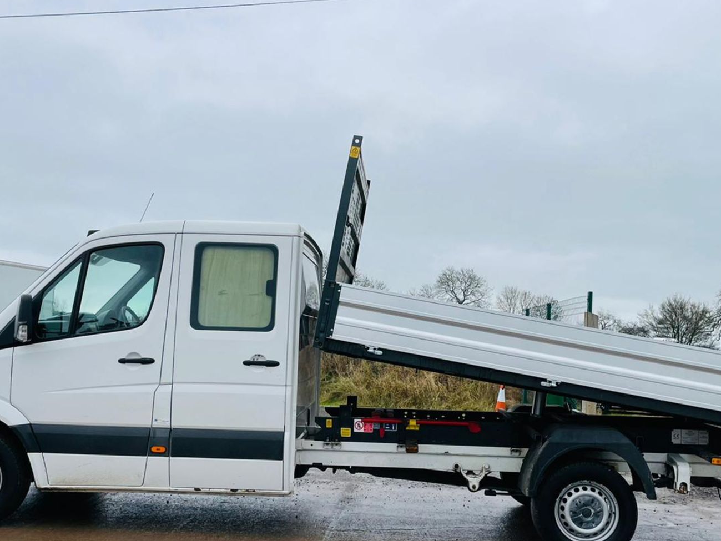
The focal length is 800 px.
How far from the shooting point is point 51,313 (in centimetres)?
652

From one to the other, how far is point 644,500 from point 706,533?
5.33ft

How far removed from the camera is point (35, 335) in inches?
255

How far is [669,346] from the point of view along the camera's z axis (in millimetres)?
6034

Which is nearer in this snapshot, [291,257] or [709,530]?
[291,257]

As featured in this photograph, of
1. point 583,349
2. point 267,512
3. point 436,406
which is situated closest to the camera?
point 583,349

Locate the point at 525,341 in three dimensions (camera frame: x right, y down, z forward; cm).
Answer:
(125, 54, 601)

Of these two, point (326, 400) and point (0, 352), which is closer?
point (0, 352)

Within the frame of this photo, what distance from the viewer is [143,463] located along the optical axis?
6252 mm

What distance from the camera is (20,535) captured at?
21.0ft

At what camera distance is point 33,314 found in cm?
647

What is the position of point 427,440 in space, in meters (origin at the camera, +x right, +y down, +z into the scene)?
(0.56, 1.41, 6.57)

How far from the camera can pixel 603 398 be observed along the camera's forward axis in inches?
236

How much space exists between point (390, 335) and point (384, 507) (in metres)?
2.84

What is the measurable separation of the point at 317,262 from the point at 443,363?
2039 millimetres

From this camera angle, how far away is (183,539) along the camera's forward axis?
255 inches

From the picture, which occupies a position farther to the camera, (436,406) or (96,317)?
(436,406)

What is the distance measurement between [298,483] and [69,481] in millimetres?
3383

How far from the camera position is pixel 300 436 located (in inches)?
260

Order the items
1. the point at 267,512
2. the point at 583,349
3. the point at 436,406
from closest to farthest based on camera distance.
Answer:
1. the point at 583,349
2. the point at 267,512
3. the point at 436,406

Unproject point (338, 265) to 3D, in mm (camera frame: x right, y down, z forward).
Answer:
(-171, -36, 6298)

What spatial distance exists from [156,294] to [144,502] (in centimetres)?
263

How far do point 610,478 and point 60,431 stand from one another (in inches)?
173
